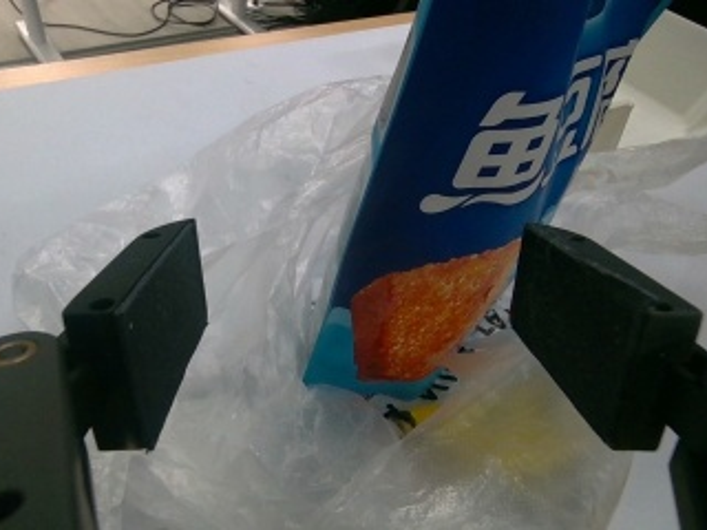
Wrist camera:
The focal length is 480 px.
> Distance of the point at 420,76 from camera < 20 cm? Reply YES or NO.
YES.
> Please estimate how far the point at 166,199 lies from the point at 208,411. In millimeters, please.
132
